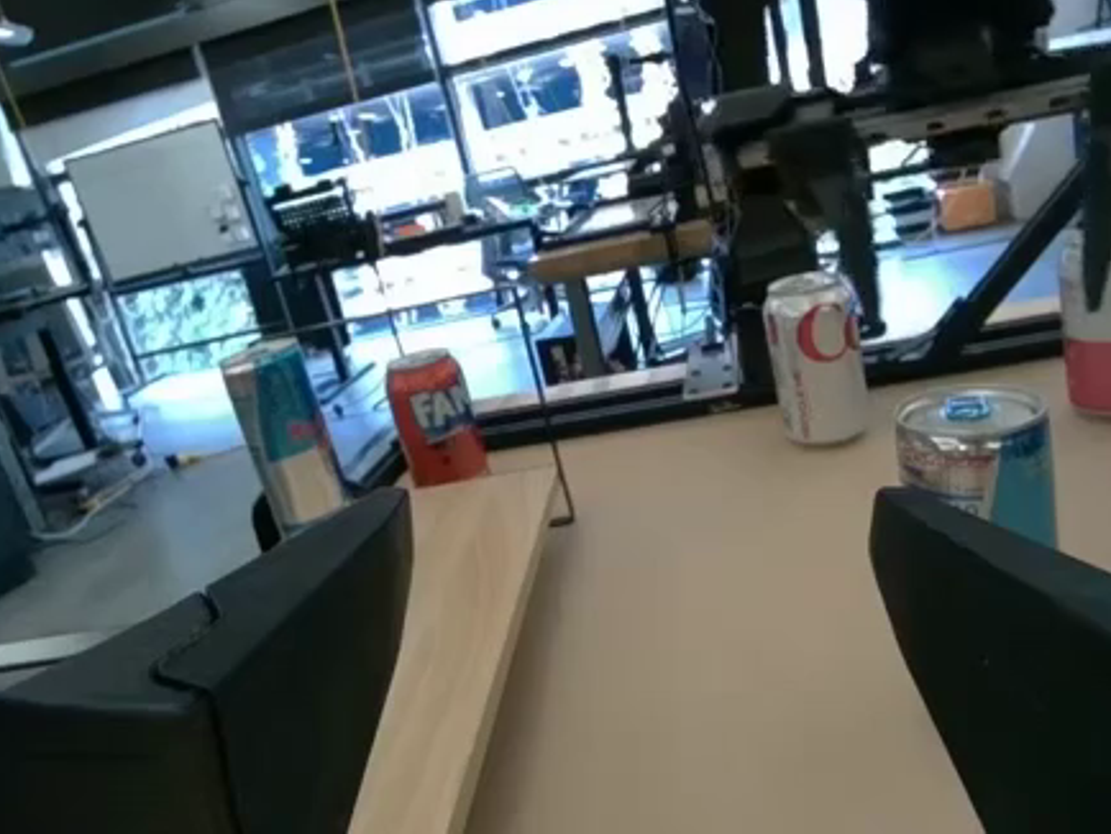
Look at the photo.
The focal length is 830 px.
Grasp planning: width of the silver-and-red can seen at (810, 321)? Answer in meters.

0.062 meters

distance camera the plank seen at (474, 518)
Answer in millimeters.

543 millimeters

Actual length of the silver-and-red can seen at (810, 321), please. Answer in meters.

0.125 meters

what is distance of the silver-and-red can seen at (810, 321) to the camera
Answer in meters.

0.591 meters

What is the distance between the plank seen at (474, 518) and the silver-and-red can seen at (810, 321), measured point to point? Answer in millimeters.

272 millimeters

